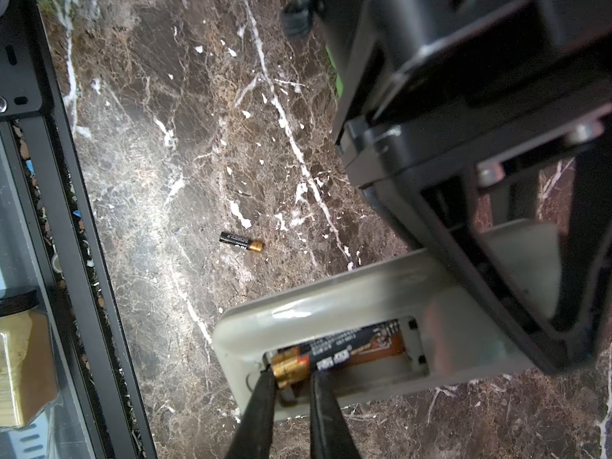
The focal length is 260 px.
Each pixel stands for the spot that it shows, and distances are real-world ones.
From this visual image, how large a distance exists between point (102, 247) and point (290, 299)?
0.245 metres

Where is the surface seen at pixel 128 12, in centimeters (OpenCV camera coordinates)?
(-16.3, -18.7, 23.7)

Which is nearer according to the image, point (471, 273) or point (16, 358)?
point (471, 273)

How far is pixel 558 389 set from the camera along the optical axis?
35.6 cm

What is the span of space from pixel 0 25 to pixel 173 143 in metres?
0.158

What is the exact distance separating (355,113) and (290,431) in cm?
32.9

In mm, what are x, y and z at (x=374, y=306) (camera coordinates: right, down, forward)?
(23, 25, 91)

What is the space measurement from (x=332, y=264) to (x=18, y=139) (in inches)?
12.69

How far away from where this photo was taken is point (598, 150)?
7.1 centimetres

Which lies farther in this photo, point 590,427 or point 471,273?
point 590,427

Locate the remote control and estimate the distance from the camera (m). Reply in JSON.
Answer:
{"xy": [344, 294], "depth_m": 0.093}

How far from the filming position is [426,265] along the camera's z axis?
90 mm

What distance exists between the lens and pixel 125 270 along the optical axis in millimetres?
250

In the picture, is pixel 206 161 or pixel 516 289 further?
pixel 206 161

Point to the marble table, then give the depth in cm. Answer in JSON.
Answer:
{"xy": [183, 157], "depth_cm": 25.3}

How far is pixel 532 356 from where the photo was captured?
0.272 ft

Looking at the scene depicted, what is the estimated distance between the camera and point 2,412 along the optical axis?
19.6 cm

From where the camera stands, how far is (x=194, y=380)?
27.0cm

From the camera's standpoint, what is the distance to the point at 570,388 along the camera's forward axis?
0.359m
